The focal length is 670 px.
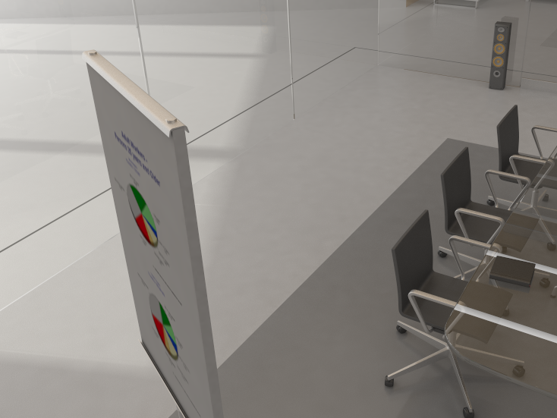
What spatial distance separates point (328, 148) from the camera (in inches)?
239

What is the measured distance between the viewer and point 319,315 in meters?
4.08

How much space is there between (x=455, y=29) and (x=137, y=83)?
396 centimetres

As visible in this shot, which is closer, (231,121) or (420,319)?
(420,319)

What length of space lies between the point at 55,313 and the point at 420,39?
5110 mm

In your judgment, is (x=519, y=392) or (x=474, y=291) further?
(x=519, y=392)

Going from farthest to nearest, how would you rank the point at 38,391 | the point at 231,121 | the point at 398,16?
the point at 398,16 > the point at 231,121 > the point at 38,391

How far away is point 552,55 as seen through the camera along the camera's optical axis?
22.1 ft

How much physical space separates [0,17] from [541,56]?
5.27 m

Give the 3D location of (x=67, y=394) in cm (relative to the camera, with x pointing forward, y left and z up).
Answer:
(368, 112, -98)

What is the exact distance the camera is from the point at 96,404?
3595 mm

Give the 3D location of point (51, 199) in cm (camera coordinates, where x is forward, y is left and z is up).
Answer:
(443, 147, 7)

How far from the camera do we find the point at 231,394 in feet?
11.7

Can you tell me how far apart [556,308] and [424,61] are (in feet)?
17.0

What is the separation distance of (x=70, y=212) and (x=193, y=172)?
124cm

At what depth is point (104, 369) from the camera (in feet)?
12.5

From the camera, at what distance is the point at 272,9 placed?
592 centimetres

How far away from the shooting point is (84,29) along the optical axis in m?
4.30

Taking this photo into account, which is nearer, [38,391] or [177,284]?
[177,284]

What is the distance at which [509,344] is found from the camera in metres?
2.73

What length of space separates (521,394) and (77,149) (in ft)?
10.2

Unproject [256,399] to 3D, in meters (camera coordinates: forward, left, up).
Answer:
(3.54, 0.11, -0.98)

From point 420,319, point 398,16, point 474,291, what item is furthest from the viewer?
point 398,16
